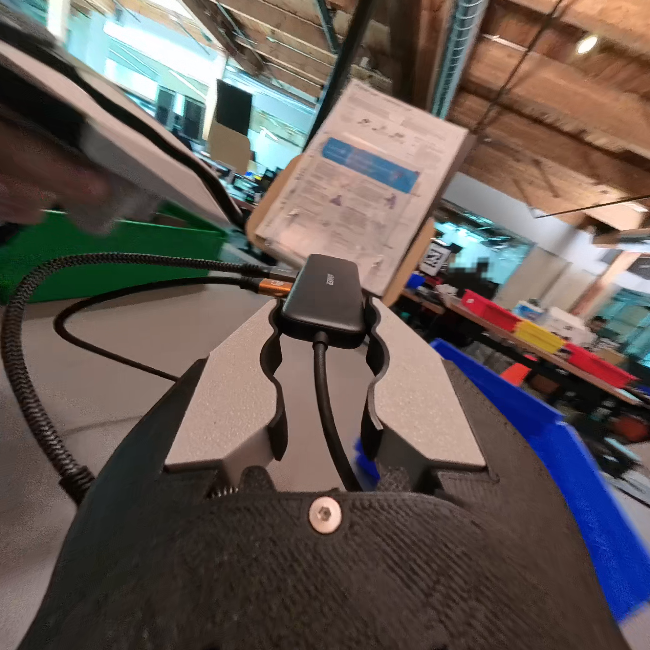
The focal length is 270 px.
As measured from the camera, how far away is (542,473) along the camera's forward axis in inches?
2.37

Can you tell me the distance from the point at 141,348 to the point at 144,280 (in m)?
0.135

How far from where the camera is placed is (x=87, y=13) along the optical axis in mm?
4554

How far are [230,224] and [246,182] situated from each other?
2567mm

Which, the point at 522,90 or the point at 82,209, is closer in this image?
the point at 82,209

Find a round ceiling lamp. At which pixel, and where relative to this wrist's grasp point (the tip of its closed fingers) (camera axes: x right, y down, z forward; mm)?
[586,44], offset (2495, -2661, 2446)

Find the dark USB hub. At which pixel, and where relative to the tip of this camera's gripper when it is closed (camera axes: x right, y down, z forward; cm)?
[325,295], offset (0.0, -0.1, -1.3)

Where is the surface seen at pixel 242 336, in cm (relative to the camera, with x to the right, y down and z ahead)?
(-3.1, 0.4, 10.2)

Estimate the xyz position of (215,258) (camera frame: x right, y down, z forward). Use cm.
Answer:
(-19.2, -11.6, 47.9)

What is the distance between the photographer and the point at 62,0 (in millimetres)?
4228

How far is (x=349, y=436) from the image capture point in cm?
31.9

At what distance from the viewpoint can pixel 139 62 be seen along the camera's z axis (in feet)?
16.132

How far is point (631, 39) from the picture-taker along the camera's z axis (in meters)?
2.171

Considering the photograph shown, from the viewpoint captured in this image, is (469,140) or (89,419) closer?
(89,419)

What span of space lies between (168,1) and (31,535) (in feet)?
25.437

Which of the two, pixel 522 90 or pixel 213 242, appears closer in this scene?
pixel 213 242

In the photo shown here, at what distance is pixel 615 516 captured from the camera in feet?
0.769

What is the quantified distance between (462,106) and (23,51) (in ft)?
19.738

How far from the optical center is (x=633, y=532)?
216 millimetres
